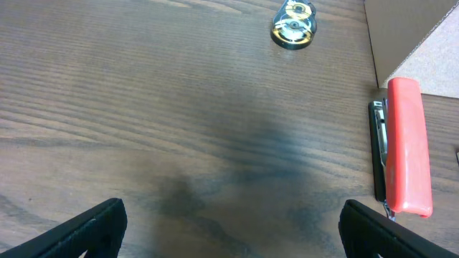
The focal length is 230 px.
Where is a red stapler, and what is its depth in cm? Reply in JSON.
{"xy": [397, 120], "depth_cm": 16.4}
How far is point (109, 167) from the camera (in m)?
0.182
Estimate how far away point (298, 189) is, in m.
0.177
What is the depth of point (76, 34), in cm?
24.8
